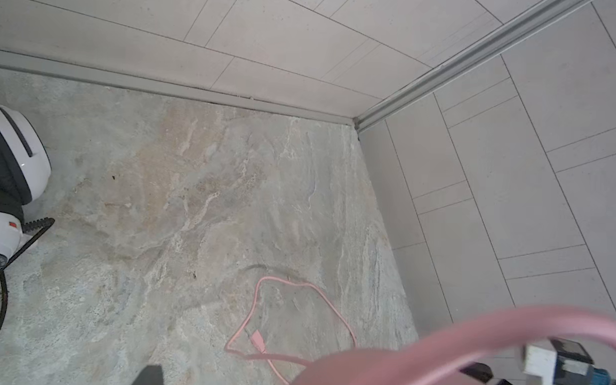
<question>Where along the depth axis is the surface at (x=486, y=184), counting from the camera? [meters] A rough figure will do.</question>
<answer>0.78 m</answer>
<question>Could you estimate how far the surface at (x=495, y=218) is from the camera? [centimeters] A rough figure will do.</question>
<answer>77 cm</answer>
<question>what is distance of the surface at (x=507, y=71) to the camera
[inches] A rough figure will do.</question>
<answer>30 in</answer>
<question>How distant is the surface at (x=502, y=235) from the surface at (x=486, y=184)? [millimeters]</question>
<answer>98 mm</answer>
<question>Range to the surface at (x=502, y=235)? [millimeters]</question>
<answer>763 mm</answer>
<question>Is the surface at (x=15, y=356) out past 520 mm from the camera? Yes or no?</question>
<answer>No</answer>
